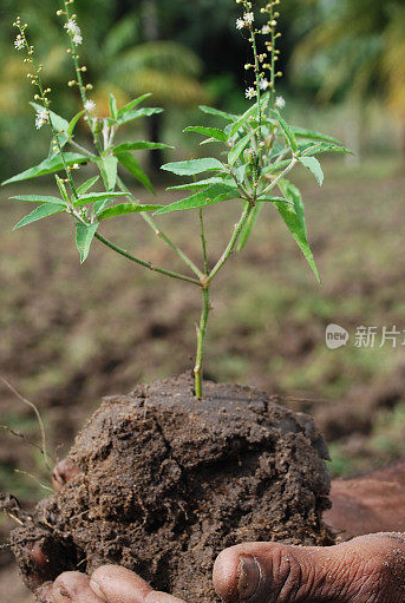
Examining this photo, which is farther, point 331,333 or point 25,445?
point 331,333

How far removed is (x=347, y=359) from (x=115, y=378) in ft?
5.00

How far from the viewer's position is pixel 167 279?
7295 mm

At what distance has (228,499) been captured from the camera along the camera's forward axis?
53.8 inches

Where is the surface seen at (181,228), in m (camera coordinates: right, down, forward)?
(-0.27, -0.91, 9.94)

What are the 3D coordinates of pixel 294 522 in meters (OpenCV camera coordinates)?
(0.16, 0.38, 1.34)

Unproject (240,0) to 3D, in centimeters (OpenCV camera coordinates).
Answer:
(5, -43, 116)

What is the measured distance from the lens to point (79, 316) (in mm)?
6266

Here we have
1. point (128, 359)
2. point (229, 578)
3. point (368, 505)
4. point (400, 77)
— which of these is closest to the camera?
point (229, 578)

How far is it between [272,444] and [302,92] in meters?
26.3

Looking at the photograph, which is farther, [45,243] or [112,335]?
[45,243]

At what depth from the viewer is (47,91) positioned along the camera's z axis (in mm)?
1137

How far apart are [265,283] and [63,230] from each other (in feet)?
13.9

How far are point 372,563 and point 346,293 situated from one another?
17.5 ft

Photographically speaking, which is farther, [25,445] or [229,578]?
[25,445]

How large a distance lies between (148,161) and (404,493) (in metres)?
15.7

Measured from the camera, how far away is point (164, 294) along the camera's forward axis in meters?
6.73

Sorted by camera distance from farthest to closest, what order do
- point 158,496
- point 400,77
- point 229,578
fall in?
point 400,77
point 158,496
point 229,578

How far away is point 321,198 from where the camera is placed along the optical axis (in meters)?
13.1

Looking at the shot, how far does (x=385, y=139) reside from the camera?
26120mm

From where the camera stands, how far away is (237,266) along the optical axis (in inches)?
296

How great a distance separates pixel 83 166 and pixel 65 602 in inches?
28.9

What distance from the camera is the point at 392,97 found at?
57.7 feet
